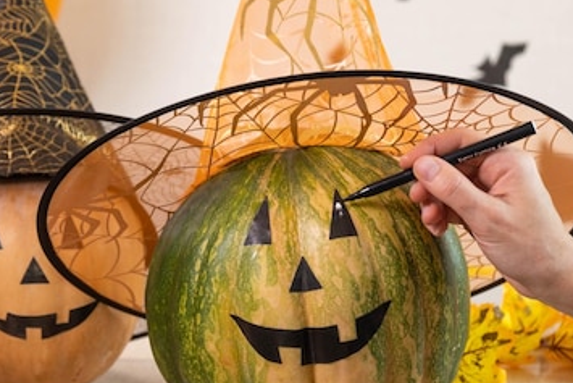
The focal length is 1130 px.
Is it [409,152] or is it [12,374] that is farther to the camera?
[12,374]

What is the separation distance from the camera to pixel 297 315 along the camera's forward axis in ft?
2.70

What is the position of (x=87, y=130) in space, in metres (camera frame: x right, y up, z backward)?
(-0.20, 0.06, -1.14)

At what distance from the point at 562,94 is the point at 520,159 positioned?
233cm

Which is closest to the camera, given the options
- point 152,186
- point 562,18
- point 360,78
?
point 360,78

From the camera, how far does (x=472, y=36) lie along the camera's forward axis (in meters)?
3.04

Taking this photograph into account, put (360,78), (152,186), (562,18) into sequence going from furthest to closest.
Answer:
(562,18), (152,186), (360,78)

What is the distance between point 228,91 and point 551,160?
0.95 feet

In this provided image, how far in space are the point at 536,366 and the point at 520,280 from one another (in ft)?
1.50

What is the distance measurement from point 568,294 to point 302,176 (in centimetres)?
22

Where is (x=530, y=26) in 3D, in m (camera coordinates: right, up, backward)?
(0.66, 0.44, -3.02)

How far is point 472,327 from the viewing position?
1.08m

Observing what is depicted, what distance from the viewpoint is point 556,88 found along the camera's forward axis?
119 inches

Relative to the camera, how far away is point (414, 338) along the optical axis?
842 mm

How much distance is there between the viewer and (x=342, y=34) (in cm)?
91

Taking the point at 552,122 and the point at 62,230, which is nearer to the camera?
the point at 552,122

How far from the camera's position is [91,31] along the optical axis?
3.13m

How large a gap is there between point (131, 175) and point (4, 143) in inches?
7.7

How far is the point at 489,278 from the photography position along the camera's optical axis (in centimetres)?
108

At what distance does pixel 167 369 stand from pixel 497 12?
2311mm

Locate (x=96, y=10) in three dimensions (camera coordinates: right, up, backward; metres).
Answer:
(-0.53, 0.50, -3.12)

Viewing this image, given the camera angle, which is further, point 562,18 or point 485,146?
point 562,18

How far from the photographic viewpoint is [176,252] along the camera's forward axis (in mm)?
882
